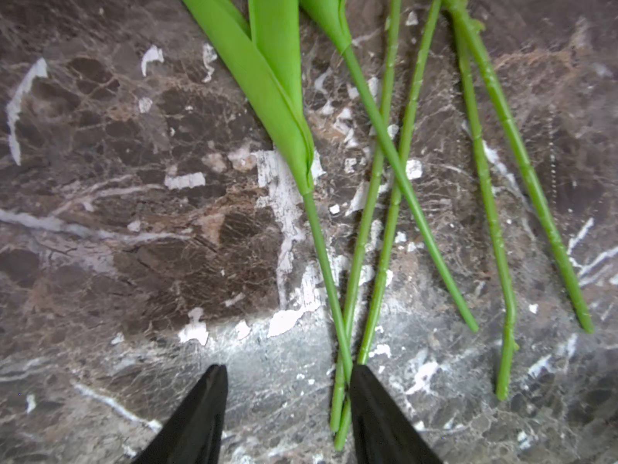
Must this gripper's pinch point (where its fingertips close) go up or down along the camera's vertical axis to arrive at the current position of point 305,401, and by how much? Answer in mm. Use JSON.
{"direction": "down", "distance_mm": 40}

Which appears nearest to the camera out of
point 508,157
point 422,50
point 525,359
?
point 422,50

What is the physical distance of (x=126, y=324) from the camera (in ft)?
0.39

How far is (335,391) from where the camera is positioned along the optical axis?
0.494ft

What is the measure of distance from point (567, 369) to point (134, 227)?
0.962ft

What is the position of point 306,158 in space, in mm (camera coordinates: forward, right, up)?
(118, -2, 31)

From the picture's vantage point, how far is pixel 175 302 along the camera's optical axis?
0.406 feet

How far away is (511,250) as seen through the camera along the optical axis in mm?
173

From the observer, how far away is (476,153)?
0.499ft

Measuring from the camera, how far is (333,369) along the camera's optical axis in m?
0.15

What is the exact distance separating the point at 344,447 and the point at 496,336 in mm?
118

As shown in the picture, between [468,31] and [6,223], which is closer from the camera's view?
[6,223]

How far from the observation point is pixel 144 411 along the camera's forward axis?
0.414ft

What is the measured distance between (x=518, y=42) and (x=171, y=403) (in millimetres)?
263

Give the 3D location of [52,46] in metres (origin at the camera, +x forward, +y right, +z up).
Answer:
(0.098, -0.107, 0.072)

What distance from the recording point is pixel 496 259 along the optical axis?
16.0 cm

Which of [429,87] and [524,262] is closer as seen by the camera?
[429,87]

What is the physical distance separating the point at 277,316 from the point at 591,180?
0.706ft

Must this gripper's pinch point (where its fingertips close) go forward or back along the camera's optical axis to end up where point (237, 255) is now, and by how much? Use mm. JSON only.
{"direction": "forward", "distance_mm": 34}

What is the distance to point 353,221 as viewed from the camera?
0.14 meters

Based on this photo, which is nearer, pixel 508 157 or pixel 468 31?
pixel 468 31

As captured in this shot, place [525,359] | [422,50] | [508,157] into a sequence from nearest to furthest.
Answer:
[422,50]
[508,157]
[525,359]

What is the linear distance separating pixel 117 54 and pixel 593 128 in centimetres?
26.8

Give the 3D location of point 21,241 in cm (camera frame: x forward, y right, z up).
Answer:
(10.4, -12.6, -0.4)

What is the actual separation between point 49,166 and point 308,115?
0.12m

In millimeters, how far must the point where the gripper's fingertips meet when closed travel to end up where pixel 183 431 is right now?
42

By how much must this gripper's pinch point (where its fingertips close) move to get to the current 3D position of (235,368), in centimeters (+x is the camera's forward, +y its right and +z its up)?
(4.1, -3.2, -1.8)
